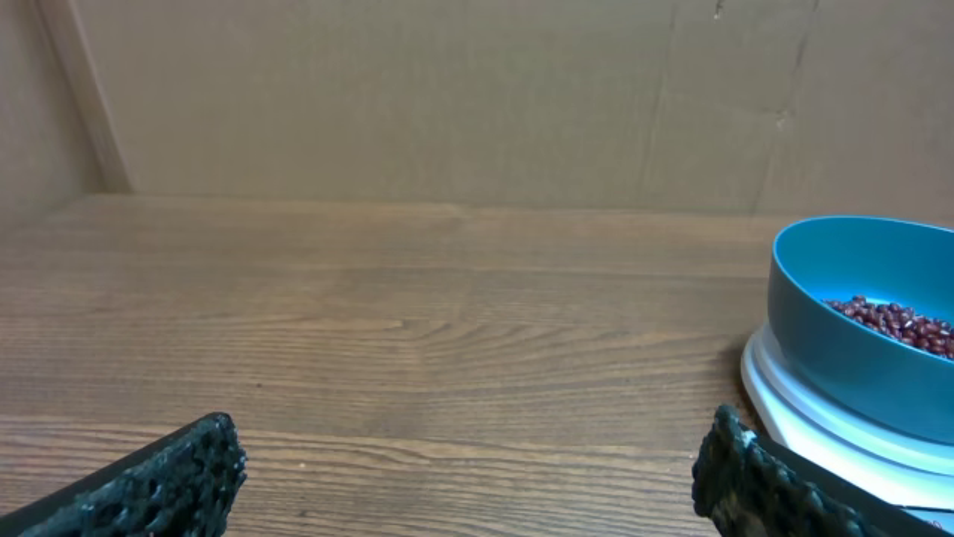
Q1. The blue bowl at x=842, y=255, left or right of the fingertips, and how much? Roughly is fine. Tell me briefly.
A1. 265 millimetres right, more or less.

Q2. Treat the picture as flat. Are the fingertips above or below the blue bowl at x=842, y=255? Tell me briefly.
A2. The fingertips appear below the blue bowl at x=842, y=255 in the picture.

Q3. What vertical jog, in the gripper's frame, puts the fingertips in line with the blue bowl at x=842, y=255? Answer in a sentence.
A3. Go 72 millimetres down.

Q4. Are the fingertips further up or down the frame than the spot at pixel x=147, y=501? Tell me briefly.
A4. In the frame, the fingertips appear further up.

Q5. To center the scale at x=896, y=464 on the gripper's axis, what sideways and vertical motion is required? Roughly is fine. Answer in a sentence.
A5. Correction is 223 millimetres right and 133 millimetres down.

